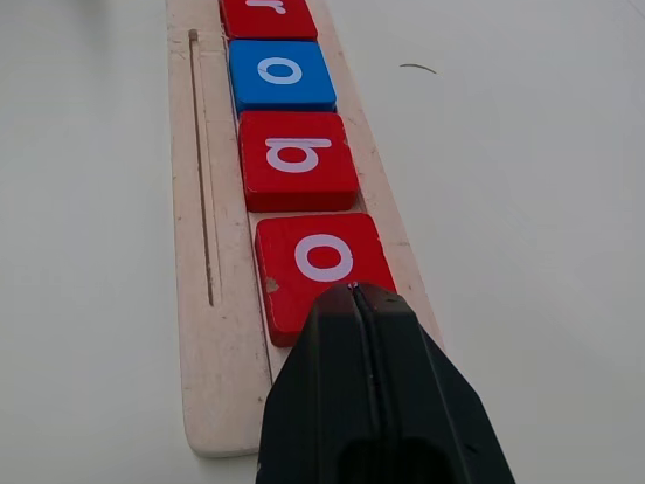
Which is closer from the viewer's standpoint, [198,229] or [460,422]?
[460,422]

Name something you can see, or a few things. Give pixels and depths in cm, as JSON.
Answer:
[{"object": "wooden tray", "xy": [202, 327], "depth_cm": 9.8}, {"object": "letter blocks", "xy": [296, 151], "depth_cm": 11.9}, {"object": "red block", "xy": [268, 12], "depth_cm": 15.3}]

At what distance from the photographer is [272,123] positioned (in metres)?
0.123

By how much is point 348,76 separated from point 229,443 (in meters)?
0.121

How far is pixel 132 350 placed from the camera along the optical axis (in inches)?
3.82

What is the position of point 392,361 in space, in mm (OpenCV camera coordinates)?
(10, 17, 66)

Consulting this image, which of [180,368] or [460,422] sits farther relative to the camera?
[180,368]

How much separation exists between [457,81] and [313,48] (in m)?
0.058

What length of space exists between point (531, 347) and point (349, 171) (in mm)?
64

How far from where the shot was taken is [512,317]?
0.395 ft

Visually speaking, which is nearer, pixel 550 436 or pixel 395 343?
pixel 395 343

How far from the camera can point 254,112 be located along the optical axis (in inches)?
4.88

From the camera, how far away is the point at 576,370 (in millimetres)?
115

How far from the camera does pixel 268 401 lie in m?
0.071

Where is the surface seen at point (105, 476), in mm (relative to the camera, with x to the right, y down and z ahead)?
(-41, 44, 84)

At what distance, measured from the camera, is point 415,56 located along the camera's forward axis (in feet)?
0.573

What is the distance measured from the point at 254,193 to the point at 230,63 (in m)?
0.050

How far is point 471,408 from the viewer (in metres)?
0.065
